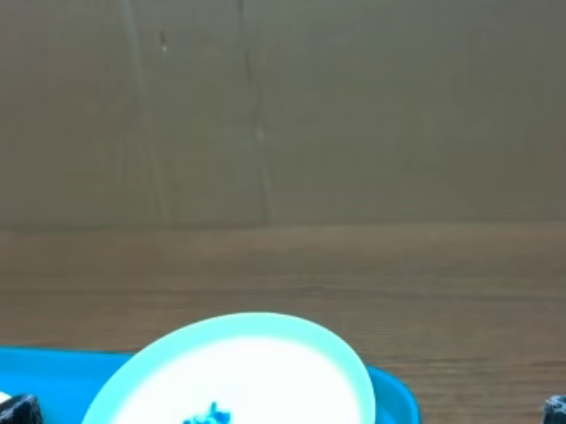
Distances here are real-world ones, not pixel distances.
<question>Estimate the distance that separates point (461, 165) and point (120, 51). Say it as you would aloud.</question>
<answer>Forty-two centimetres.</answer>
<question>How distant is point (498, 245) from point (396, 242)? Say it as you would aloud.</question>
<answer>Eleven centimetres.</answer>
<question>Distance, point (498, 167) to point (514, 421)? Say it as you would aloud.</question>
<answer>Thirty-two centimetres.</answer>
